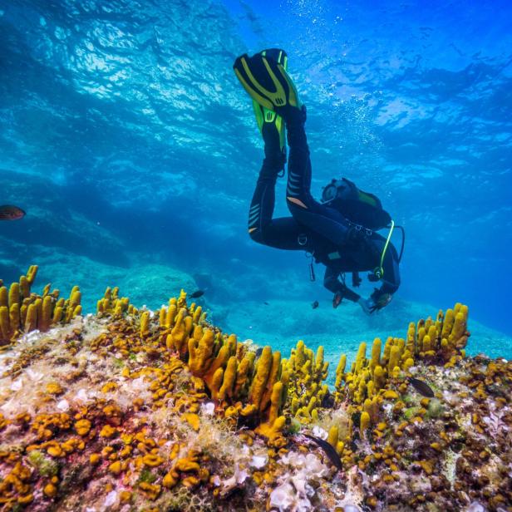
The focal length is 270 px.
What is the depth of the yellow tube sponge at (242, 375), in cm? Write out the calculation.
Edge pixels: (248, 351), (239, 398)
Real span ≈ 40.0 cm
Apparent span = sqrt((248 - 239)^2 + (398 - 351)^2) = 48 px
Distance from the camera = focal length * real span / apparent span = 270 * 40.0 / 48 = 225.0 cm
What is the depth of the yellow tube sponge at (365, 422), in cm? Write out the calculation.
Edge pixels: (364, 411), (363, 436)
Real span ≈ 22.6 cm
Apparent span = sqrt((364 - 363)^2 + (436 - 411)^2) = 25 px
Distance from the camera = focal length * real span / apparent span = 270 * 22.6 / 25 = 244.1 cm
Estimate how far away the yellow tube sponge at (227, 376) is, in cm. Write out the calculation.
Edge pixels: (231, 356), (225, 400)
Real span ≈ 35.4 cm
Apparent span = sqrt((231 - 225)^2 + (400 - 356)^2) = 44 px
Distance from the camera = focal length * real span / apparent span = 270 * 35.4 / 44 = 217.2 cm
